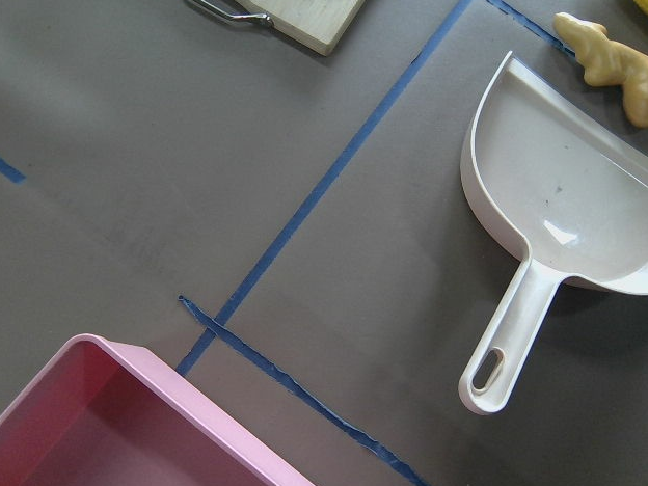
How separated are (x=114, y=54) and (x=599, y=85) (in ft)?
1.451

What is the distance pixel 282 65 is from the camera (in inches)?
17.19

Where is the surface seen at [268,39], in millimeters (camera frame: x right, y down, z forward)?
(-51, -185, 440)

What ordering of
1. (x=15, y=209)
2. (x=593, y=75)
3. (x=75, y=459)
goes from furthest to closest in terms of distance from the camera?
(x=593, y=75) > (x=15, y=209) > (x=75, y=459)

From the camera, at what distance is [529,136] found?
43.7 centimetres

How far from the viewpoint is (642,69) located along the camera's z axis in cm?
43.2

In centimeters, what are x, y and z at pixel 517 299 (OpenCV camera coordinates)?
(14.0, 4.1, 34.8)

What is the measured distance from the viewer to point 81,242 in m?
0.399

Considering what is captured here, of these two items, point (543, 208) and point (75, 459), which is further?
point (543, 208)

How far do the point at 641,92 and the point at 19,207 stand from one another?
550 mm

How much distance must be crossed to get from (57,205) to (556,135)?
1.443ft

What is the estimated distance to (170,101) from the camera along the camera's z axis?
1.394ft

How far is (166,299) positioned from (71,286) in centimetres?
7.8

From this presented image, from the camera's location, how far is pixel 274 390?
15.22 inches

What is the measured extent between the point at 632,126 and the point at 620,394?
24.4 cm

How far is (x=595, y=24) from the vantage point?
441 mm

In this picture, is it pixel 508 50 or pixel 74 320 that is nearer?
pixel 74 320

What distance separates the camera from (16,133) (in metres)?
0.412

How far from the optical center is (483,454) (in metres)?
0.387

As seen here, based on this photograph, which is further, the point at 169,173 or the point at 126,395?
the point at 169,173

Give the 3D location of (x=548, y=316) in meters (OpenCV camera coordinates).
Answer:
(0.192, 0.062, 0.411)

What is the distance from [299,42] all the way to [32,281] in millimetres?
307

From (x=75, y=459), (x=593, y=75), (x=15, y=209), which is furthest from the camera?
(x=593, y=75)
